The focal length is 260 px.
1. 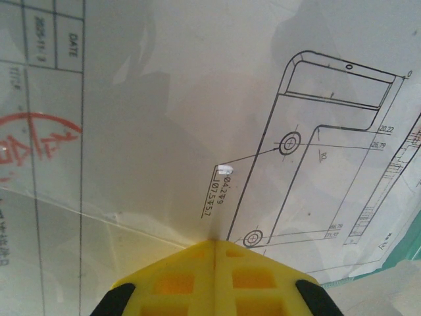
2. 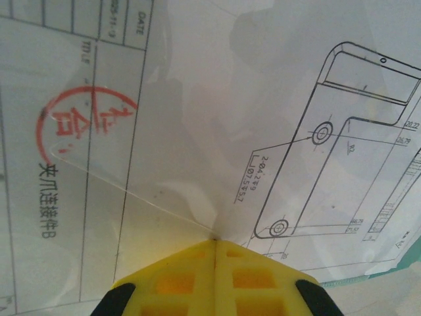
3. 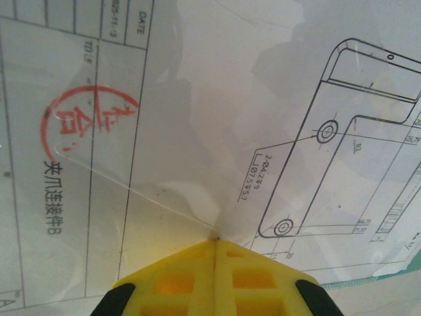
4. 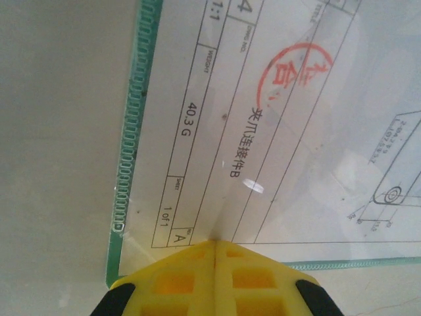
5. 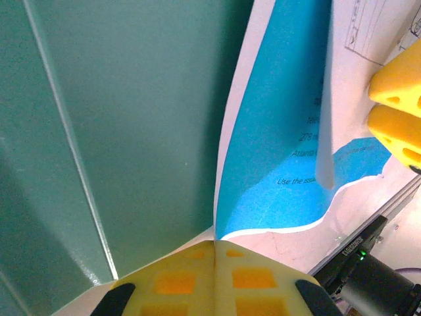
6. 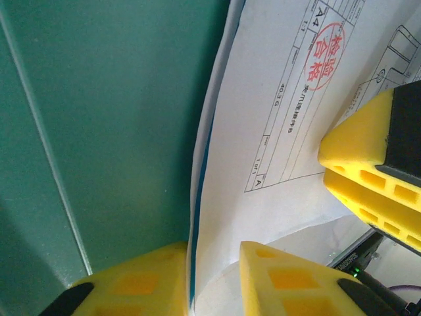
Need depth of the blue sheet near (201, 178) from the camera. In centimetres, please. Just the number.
8.4
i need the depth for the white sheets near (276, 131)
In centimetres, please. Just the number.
10.0
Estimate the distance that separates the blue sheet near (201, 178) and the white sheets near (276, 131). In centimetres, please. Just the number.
3.7
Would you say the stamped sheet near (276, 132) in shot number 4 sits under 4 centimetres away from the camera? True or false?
False.
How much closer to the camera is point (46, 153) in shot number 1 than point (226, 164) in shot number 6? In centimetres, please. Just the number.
2.1
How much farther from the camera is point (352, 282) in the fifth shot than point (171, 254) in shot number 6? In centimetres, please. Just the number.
20.4
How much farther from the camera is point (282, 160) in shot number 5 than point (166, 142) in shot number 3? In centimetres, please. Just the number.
3.6
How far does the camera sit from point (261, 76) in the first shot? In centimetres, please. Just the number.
8.1
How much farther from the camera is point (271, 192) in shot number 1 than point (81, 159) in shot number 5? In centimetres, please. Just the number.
4.4
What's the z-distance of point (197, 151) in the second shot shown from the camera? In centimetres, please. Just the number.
7.1
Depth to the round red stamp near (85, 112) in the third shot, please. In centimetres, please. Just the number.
6.0
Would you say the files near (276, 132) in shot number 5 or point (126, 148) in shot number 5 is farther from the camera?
files near (276, 132) in shot number 5
